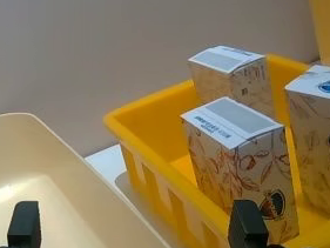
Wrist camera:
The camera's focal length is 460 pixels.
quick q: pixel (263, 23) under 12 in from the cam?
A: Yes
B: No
B
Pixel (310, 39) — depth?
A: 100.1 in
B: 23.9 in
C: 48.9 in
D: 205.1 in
B
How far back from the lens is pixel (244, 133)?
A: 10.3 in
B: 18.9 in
A
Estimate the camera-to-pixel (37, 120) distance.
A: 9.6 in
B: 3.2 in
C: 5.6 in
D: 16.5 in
D
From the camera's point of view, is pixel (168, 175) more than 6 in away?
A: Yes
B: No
A
